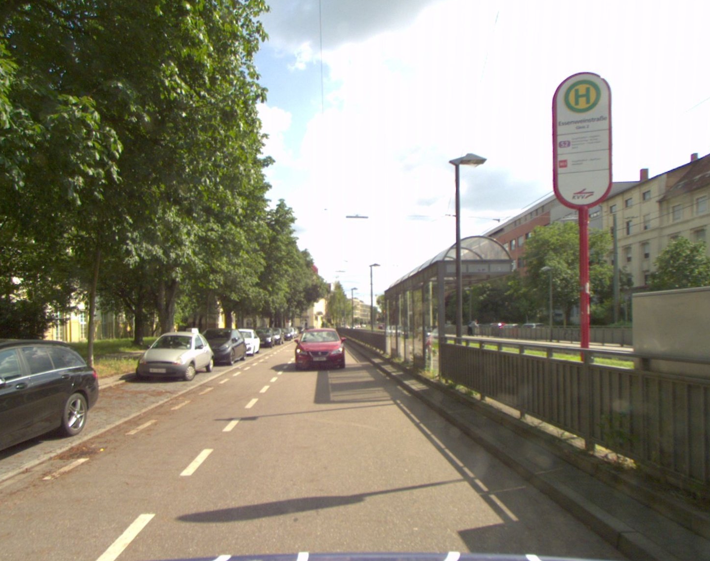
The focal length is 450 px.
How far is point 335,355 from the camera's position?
15.5 meters

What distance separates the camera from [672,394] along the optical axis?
3400 mm

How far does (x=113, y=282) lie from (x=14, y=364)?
21995 millimetres

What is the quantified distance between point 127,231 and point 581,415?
12.6 m

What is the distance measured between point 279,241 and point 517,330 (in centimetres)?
2045

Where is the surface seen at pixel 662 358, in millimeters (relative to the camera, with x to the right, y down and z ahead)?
(2234, 602, 3548)

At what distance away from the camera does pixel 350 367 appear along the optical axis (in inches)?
666

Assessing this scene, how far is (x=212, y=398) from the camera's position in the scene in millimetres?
10250

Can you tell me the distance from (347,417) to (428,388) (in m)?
2.72

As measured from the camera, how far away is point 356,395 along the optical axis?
10.2 m

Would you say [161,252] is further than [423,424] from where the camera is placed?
Yes

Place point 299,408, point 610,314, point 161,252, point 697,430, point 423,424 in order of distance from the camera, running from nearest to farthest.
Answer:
point 697,430
point 423,424
point 299,408
point 161,252
point 610,314

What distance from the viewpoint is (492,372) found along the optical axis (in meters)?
6.67

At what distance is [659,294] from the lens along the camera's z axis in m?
29.9

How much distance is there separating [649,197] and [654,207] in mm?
4322

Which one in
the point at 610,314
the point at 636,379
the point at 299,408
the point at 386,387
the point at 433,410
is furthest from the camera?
the point at 610,314

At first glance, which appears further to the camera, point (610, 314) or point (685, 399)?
point (610, 314)

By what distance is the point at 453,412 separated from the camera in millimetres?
7532

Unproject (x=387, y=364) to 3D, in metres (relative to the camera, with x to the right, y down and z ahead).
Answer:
(1.06, 3.11, 16.34)

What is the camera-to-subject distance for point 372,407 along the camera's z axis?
8.69 metres

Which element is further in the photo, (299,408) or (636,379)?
(299,408)

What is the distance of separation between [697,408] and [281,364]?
56.1ft

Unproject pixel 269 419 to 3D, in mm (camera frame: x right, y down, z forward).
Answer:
(-1601, 2535, 7727)
